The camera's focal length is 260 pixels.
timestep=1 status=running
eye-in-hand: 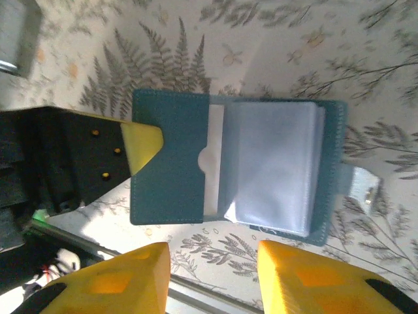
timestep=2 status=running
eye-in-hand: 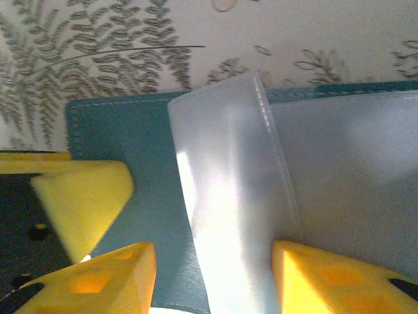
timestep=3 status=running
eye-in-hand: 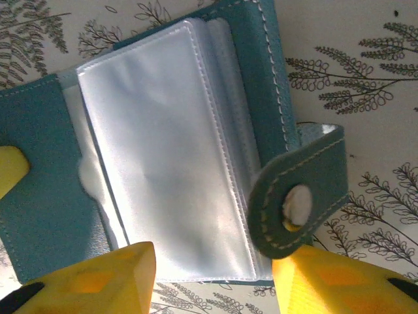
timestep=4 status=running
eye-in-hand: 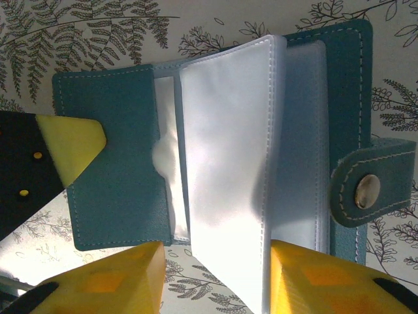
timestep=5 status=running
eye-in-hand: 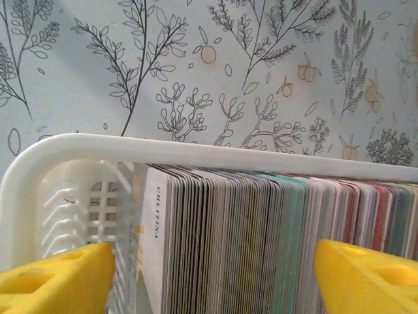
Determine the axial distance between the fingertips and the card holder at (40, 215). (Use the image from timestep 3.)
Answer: The card holder at (40, 215): 0.043 m.
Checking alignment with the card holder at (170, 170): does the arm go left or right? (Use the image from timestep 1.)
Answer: For the card holder at (170, 170), it's left.
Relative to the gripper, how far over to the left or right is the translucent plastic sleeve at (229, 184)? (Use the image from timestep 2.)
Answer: Looks like 0.006 m right.
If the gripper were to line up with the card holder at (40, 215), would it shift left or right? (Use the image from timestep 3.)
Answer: The answer is left.
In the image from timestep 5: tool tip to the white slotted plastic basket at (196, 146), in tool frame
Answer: 0.007 m left, 0.035 m up and 0.019 m forward in the hand's frame.
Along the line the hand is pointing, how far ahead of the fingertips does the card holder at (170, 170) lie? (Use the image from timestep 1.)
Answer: Looks like 0.104 m.
